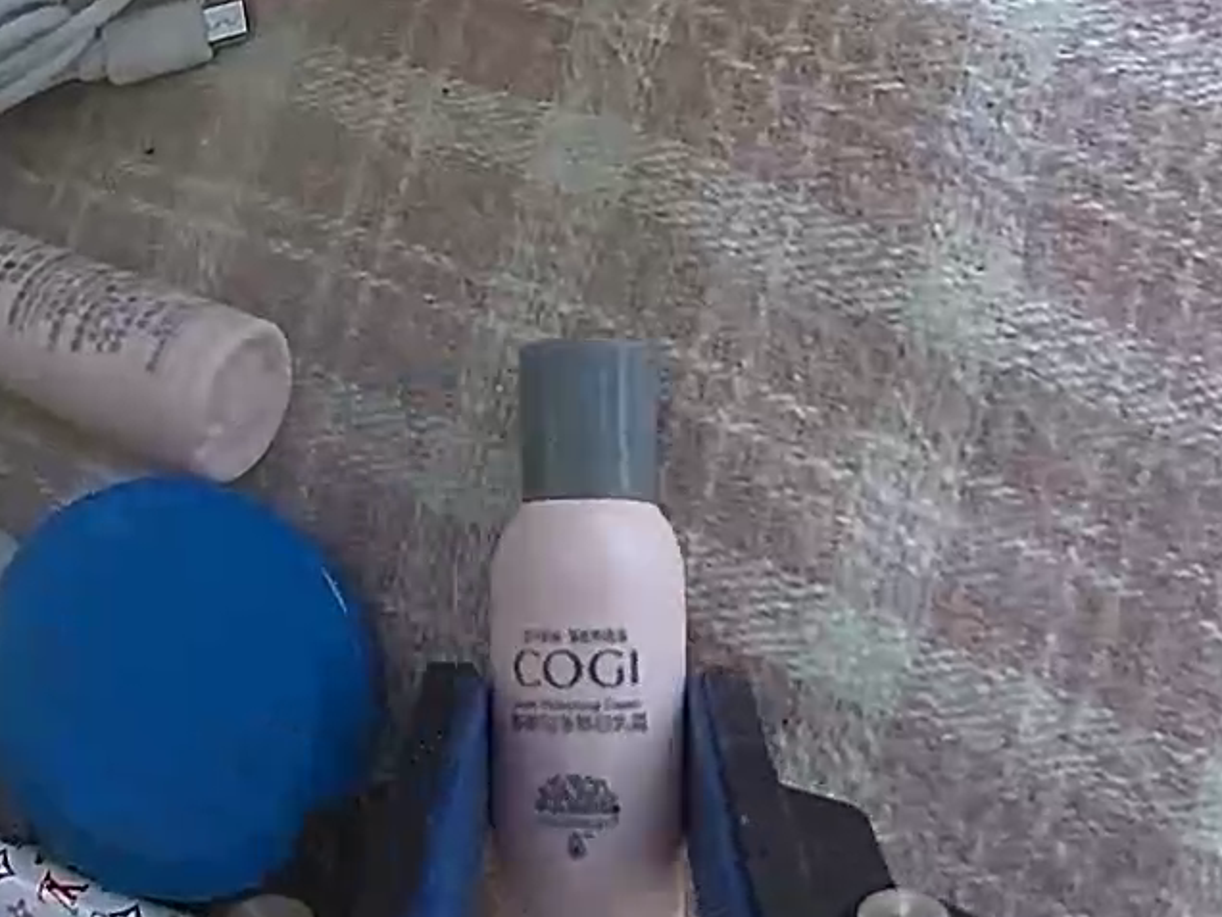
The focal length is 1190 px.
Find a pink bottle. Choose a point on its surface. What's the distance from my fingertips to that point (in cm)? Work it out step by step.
Where the fingertips would meet: at (593, 717), depth ≈ 12.9 cm
Pink bottle: at (585, 562), depth ≈ 11.6 cm
Forward = object depth - fingertip depth = 11.6 - 12.9 = -1.3 cm
Right of the fingertips ≈ -0.1 cm
Down from the fingertips ≈ -2.0 cm
Distance = sqrt(forward^2 + right^2 + down^2) = sqrt((-1.3)^2 + (-0.1)^2 + (-2.0)^2) = 2.4 cm
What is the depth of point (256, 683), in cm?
12.6
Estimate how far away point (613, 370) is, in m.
0.123
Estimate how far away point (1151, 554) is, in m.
0.121
